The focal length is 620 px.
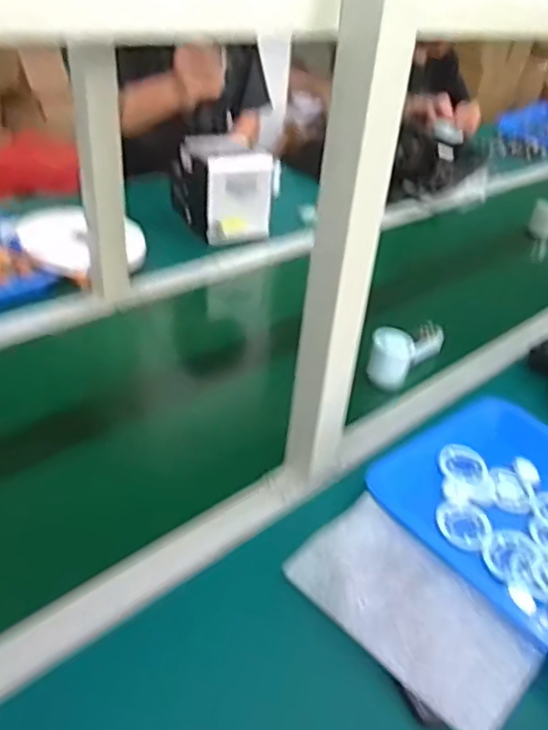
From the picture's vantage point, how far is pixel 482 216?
52.30 inches

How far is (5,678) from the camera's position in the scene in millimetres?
520

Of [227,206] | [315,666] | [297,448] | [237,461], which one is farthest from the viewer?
[227,206]

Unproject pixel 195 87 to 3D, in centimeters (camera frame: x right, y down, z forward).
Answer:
(-13.0, -48.9, 111.2)

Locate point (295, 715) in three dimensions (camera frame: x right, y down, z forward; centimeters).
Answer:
(2.3, 30.9, 54.3)

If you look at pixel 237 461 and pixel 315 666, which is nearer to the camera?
pixel 315 666

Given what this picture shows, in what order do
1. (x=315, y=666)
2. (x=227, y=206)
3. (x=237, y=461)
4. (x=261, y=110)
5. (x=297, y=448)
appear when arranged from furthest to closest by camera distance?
(x=261, y=110) > (x=227, y=206) > (x=237, y=461) > (x=297, y=448) > (x=315, y=666)

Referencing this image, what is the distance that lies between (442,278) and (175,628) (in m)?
0.789

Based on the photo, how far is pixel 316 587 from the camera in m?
0.559

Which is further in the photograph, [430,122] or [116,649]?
[430,122]

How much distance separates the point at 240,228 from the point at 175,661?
75.6cm

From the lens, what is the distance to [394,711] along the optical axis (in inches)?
19.94

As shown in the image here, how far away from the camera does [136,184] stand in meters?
1.205

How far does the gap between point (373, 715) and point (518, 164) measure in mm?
1529

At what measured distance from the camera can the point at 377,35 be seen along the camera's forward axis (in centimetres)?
41.2

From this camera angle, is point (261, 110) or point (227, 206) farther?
point (261, 110)

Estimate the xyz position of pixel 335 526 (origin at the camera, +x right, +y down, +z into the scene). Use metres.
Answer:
(0.065, 0.160, 0.606)

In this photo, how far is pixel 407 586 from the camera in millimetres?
560

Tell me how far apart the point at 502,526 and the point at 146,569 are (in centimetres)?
36.5

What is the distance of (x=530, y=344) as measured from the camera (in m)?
0.887

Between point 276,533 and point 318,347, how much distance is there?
0.187 m

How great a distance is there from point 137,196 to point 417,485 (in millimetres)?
808

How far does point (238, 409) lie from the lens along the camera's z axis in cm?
123.5
